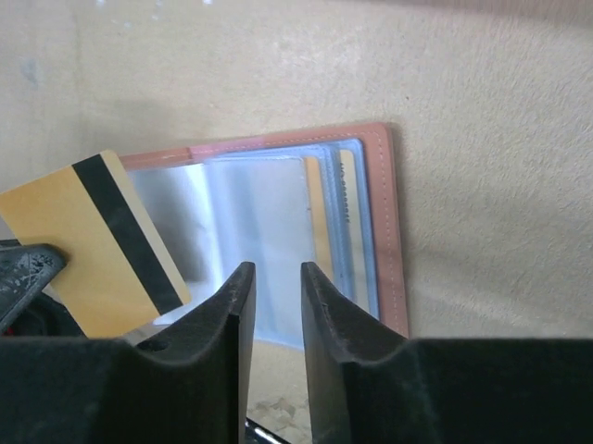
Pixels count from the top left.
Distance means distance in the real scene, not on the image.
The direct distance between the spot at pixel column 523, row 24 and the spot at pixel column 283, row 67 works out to 0.087 m.
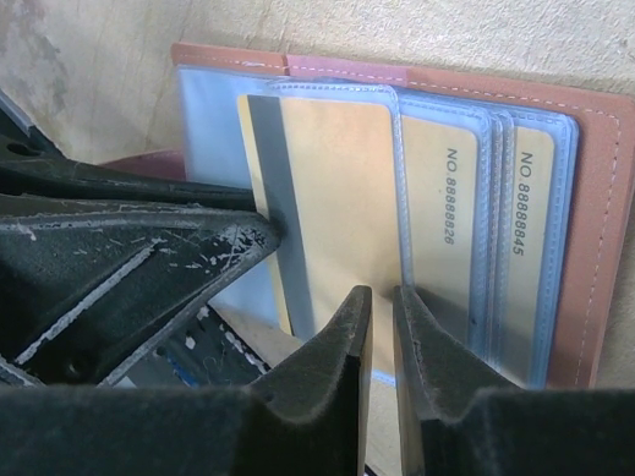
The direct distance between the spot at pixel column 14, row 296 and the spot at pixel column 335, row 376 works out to 0.115 m.
